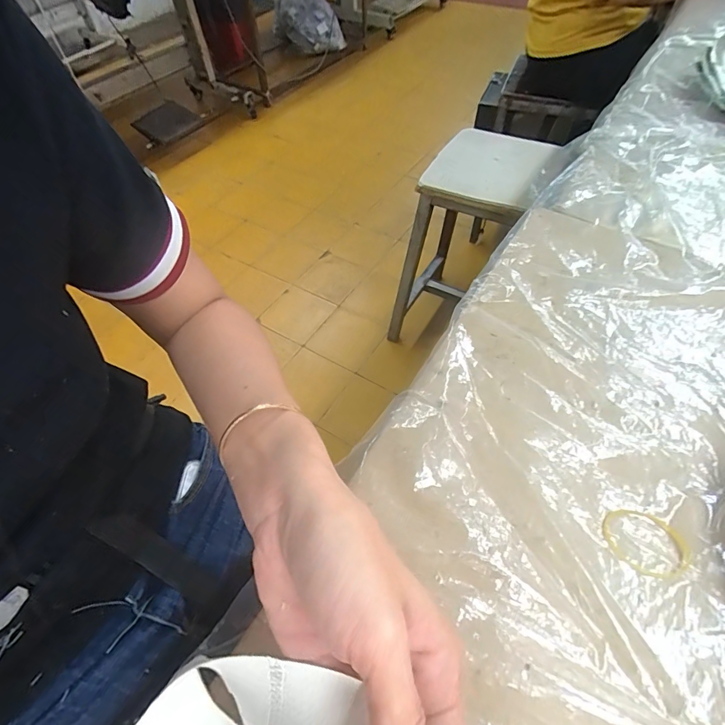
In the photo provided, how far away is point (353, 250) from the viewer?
1.497 meters

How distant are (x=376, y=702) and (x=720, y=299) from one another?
0.441 metres

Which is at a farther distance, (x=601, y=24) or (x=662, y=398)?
(x=601, y=24)

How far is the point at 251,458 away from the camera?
20.7cm

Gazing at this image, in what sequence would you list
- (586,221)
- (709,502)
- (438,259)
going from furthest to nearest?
(438,259) > (586,221) > (709,502)

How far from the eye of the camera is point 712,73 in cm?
59.5

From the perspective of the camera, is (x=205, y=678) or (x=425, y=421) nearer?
(x=205, y=678)

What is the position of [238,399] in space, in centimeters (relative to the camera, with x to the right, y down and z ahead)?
(-7.2, 2.1, 24.5)

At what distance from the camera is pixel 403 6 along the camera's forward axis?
7.112 feet

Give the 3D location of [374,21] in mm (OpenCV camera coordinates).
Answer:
(63, -1818, 2261)

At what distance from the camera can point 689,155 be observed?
1.672ft

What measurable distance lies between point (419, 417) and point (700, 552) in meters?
0.195

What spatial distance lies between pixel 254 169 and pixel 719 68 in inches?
68.15

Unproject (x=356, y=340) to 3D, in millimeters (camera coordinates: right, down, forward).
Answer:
(-19, -71, 1345)

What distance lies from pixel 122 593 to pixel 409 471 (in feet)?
0.755

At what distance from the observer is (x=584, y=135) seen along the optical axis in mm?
554

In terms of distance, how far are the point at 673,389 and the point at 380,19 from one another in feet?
8.628

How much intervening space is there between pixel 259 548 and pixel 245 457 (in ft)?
0.159

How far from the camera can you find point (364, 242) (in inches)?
60.29

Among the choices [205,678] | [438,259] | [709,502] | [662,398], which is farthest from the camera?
[438,259]

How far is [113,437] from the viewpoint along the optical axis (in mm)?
322

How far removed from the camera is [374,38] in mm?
2344

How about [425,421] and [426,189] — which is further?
[426,189]
